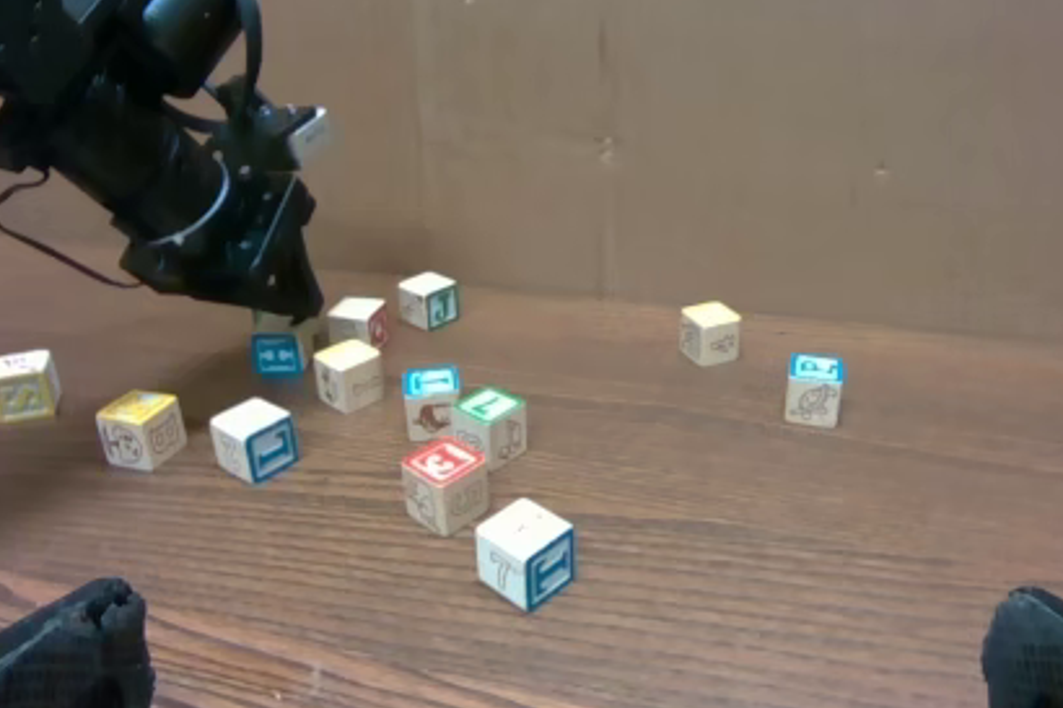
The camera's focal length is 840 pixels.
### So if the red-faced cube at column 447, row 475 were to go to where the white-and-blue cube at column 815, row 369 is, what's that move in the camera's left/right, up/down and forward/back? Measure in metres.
0.195 metres right, then 0.044 metres up, then 0.086 metres forward.

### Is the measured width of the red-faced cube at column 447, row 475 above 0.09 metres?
No.

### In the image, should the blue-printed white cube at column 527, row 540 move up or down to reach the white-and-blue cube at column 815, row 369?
Up.

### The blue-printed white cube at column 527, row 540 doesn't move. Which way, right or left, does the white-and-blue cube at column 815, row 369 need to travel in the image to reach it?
Left.

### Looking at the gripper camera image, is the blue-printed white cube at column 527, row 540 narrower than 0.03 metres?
No.

